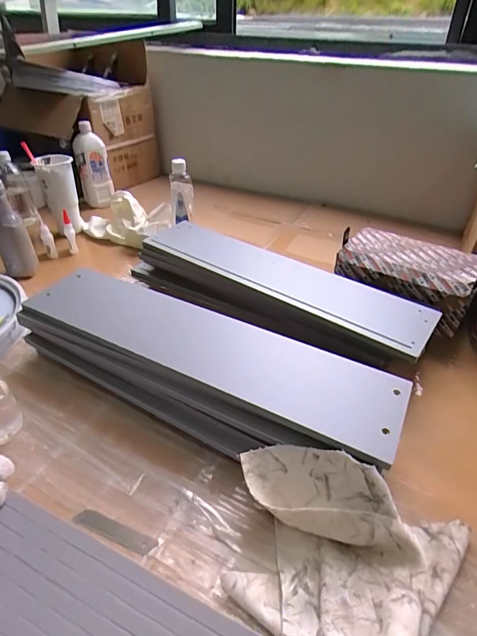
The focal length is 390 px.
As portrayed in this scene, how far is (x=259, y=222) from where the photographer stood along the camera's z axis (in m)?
1.126

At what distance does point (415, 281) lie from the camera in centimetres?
67.0

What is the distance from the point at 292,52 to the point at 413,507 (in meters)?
1.221

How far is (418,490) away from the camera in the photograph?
474 millimetres

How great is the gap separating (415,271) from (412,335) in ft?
0.498

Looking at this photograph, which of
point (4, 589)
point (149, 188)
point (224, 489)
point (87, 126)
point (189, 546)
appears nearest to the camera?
point (4, 589)

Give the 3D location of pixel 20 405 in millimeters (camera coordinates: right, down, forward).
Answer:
(-323, 130, 572)

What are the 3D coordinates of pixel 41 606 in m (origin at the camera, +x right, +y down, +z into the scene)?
(-0.140, 0.204, 0.273)

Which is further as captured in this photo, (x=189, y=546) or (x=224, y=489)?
(x=224, y=489)

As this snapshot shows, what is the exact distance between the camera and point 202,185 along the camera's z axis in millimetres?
1390

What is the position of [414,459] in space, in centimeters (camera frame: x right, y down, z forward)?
(23.2, 18.7, 50.9)

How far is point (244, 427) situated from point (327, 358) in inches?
6.01

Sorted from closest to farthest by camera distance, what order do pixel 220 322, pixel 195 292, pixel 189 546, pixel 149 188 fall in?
pixel 189 546 → pixel 220 322 → pixel 195 292 → pixel 149 188

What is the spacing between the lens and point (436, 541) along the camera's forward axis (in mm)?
423

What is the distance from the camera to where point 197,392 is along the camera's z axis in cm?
49.4

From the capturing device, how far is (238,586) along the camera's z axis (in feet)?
1.239

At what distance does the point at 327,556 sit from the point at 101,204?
1.103m

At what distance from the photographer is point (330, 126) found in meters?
1.406

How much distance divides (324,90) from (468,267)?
2.897ft

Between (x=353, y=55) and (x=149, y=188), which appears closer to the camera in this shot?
(x=353, y=55)

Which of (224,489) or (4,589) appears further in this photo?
(224,489)

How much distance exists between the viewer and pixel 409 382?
48.4 cm

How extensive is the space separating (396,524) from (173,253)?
589 mm
